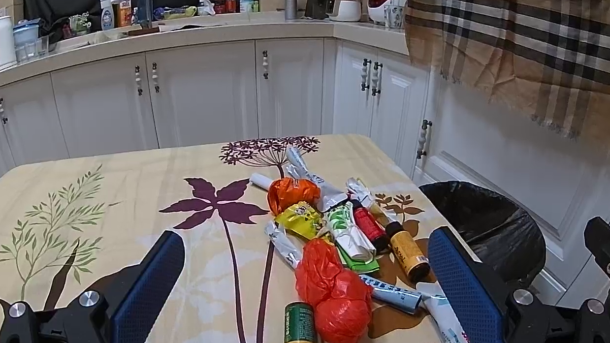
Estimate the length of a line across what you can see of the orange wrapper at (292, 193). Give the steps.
Actual span ≈ 6.2 cm
Edges: (267, 199), (319, 188)
Apparent span = √((319 − 267)² + (199 − 188)²) = 53 px
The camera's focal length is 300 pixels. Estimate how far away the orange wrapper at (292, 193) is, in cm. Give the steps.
Depth = focal length × actual span ÷ apparent span = 300 × 6.2 ÷ 53 = 35.1 cm
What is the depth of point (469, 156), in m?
0.675
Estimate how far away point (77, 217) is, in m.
0.315
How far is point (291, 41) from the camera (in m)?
1.180
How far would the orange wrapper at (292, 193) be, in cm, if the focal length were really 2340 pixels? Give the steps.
Depth = focal length × actual span ÷ apparent span = 2340 × 6.2 ÷ 53 = 273.7 cm
